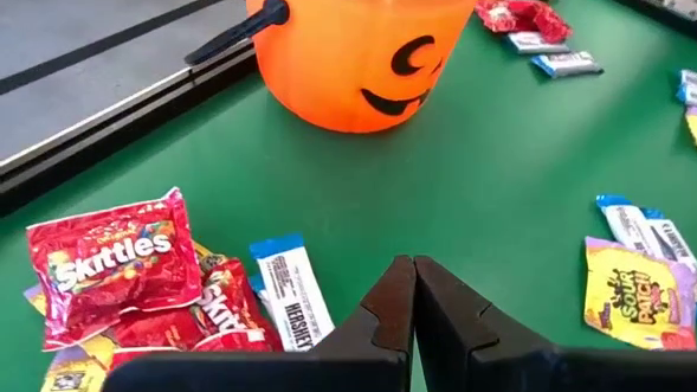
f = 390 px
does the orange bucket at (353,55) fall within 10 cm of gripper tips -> no
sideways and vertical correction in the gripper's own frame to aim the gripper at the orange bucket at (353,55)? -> 2.8 cm left and 6.3 cm up
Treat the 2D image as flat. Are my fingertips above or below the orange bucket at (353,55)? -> below
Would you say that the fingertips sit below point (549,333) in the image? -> no
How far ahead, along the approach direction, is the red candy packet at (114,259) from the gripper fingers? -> 9.0 cm
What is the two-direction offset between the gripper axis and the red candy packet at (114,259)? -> 15.8 cm left and 4.3 cm down
